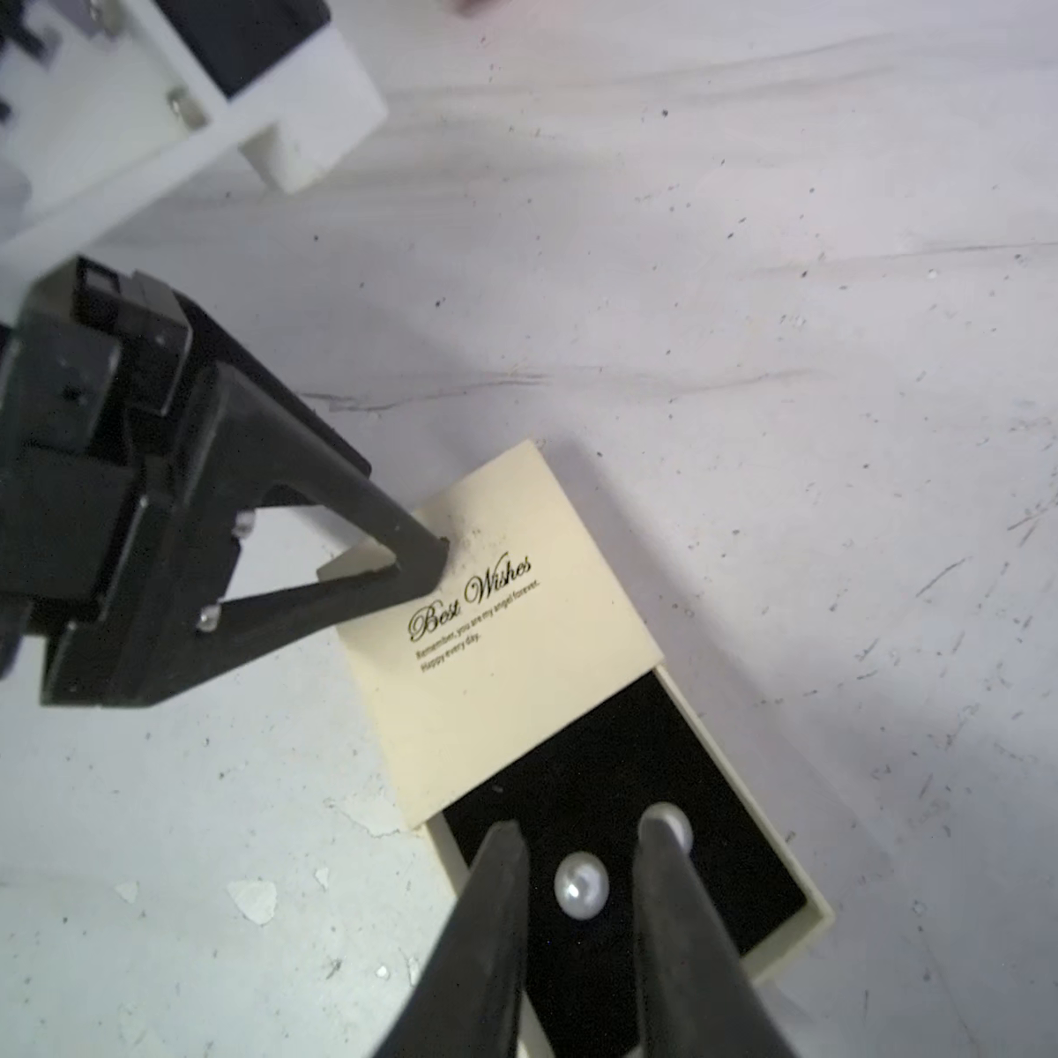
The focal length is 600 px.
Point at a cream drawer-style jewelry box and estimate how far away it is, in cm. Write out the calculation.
Location: (533, 718)
Opposite edges: (433, 844), (678, 688)
Apparent span = sqrt((678 - 433)^2 + (844 - 688)^2) = 290 px
Actual span: about 7.9 cm
Distance from the camera = focal length * actual span / apparent span = 600 * 7.9 / 290 = 16.3 cm
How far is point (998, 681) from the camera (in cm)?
17.8
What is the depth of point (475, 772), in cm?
15.9
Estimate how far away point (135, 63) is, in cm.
11.5
